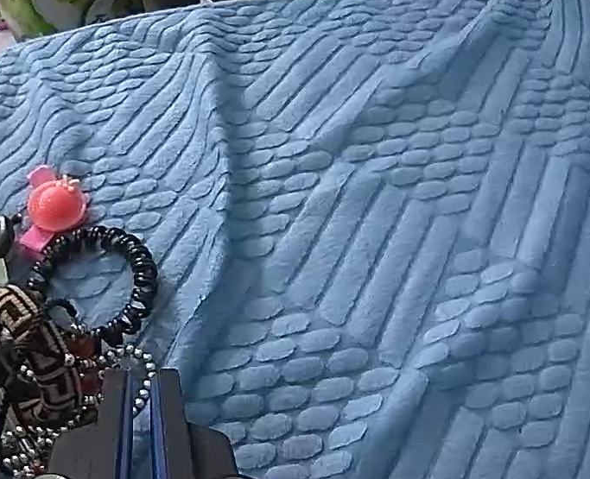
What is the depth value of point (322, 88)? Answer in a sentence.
Along the camera's viewing axis, point (322, 88) is 24.1 cm out.
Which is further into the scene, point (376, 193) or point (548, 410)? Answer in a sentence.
Of the two, point (376, 193) and point (548, 410), the farther is point (376, 193).
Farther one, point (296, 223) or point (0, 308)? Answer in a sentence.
From the camera's viewpoint, the farther of point (296, 223) and point (0, 308) is point (296, 223).
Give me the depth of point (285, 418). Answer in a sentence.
Point (285, 418) is at a depth of 16.4 cm.
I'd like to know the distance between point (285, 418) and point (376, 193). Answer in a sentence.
The vector from point (285, 418) to point (376, 193) has a length of 9.3 cm.
